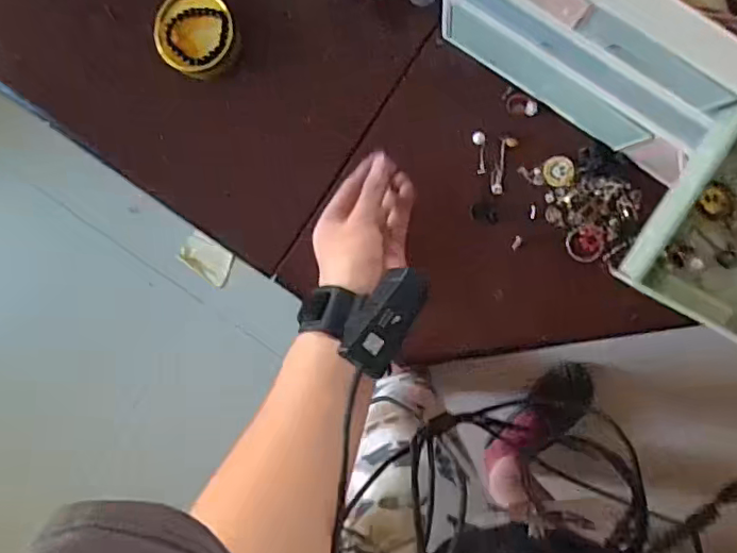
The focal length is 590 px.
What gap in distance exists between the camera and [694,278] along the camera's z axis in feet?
1.317

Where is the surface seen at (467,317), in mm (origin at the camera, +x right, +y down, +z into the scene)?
(101, 42, 614)

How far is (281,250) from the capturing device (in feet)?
2.111

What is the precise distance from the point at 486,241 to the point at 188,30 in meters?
0.373

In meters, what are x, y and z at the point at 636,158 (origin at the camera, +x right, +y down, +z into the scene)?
(0.259, -0.114, 0.579)

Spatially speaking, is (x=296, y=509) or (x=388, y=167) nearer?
(x=296, y=509)

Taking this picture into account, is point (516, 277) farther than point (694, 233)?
Yes

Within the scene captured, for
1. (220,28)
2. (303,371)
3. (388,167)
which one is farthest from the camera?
(220,28)

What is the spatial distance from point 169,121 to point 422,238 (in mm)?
293

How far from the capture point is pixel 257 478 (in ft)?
1.163

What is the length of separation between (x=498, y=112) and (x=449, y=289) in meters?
0.186

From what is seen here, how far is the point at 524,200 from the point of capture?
0.606 m

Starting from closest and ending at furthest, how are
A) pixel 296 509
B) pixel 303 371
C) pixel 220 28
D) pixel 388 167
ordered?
1. pixel 296 509
2. pixel 303 371
3. pixel 388 167
4. pixel 220 28

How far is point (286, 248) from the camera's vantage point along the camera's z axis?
644 mm

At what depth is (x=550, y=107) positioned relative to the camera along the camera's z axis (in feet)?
1.922

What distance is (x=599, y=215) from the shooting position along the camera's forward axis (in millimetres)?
598

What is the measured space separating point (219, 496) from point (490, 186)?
1.322ft

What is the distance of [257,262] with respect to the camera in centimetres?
64.3

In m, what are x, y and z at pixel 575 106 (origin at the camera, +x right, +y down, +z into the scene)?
(0.198, -0.162, 0.570)

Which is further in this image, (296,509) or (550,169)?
(550,169)

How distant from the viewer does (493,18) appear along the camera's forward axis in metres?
0.463

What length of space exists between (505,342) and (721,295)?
0.785ft

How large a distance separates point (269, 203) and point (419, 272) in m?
0.177
